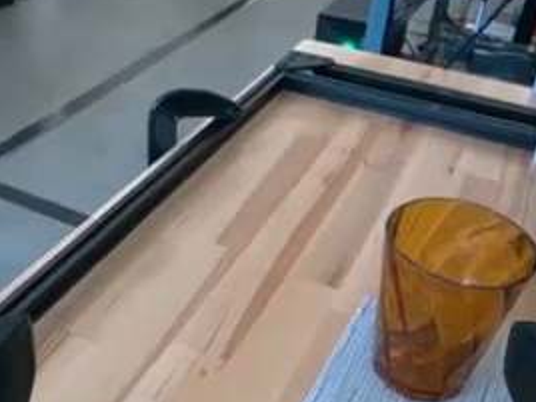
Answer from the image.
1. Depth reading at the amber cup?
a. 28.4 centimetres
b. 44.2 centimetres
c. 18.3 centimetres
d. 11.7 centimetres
b.
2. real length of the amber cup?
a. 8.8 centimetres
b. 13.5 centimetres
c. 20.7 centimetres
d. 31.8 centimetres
b.
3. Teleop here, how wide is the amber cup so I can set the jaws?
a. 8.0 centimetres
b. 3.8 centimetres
a.
